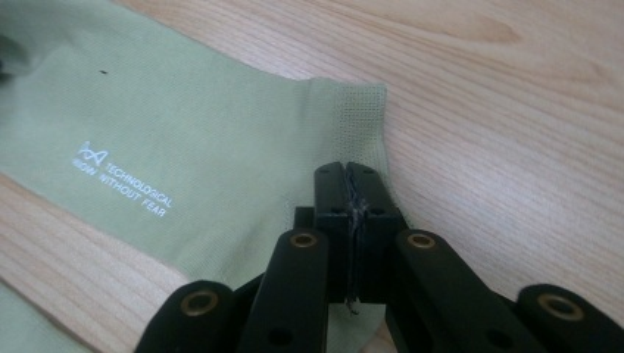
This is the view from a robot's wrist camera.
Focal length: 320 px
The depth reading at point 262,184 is 9.8 cm.
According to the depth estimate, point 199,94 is 12.6 cm from the camera.
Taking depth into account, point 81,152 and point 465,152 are 14.5 cm apart.
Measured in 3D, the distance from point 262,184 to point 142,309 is 6.2 cm.
